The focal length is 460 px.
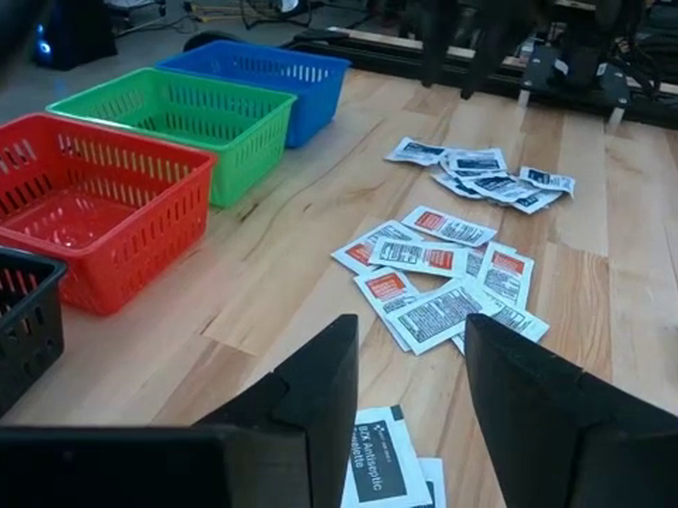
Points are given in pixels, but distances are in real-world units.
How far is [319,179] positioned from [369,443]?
0.237 metres

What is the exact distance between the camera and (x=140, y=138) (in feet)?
1.016

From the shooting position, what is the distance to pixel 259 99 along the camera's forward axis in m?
0.392

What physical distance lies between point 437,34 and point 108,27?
3701mm

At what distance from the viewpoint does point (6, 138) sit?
31.8 centimetres

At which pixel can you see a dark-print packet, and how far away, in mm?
[380,456], 196 mm

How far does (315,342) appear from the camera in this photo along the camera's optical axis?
0.088 metres

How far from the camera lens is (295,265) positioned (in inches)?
11.82

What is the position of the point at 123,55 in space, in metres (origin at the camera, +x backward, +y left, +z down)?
(-3.397, 1.541, -1.426)

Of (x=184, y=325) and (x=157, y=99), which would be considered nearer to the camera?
(x=184, y=325)

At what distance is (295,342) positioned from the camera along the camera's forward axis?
25.0cm

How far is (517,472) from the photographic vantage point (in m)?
0.076

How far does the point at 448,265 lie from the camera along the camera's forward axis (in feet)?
0.970

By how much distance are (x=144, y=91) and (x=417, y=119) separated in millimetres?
266

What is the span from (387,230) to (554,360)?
255 millimetres

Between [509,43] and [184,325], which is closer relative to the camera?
[184,325]

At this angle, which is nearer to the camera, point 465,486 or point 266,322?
point 465,486

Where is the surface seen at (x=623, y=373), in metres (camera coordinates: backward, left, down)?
(-0.234, -0.154, 0.064)
